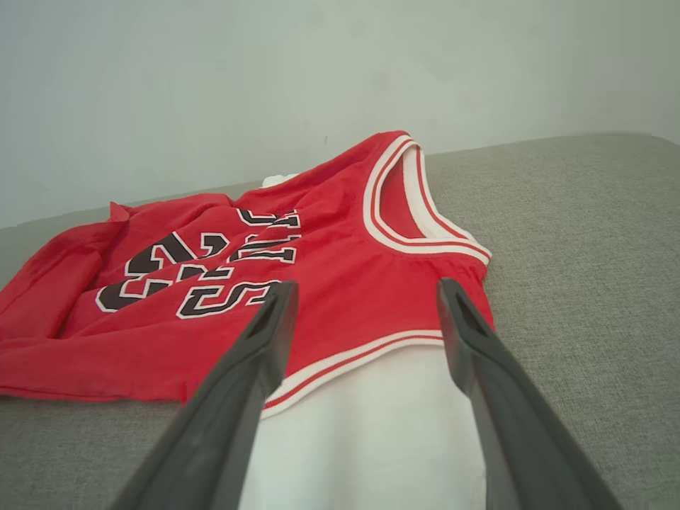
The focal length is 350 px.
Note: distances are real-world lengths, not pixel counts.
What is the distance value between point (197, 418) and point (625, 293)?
0.230 meters

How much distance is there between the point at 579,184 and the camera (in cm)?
29.0

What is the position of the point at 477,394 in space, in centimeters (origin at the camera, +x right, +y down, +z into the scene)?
(3.0, 3.0, 7.3)

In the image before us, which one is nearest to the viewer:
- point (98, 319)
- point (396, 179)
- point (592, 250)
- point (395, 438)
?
point (395, 438)

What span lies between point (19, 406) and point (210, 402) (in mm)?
246

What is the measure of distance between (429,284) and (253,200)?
207 millimetres

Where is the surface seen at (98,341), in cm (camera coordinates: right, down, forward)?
(-14.1, 5.1, 21.6)

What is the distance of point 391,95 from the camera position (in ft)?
1.750

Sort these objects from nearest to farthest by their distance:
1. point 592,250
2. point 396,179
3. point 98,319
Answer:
1. point 592,250
2. point 98,319
3. point 396,179

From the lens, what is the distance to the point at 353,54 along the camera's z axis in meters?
0.508

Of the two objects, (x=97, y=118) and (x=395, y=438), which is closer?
(x=395, y=438)

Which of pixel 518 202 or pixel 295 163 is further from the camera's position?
pixel 295 163

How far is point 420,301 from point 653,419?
124 millimetres

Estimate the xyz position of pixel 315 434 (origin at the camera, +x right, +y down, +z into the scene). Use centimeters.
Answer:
(-1.1, 8.6, 16.8)

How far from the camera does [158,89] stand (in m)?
0.567

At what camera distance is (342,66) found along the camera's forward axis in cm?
51.9

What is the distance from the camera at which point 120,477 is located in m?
0.180

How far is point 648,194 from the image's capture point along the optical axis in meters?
0.260

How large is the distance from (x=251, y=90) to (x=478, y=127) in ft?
1.200

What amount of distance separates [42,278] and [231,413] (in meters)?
0.323

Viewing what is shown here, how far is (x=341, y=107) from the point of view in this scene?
553 mm

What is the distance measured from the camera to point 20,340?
239mm

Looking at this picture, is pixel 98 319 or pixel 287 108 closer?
pixel 98 319
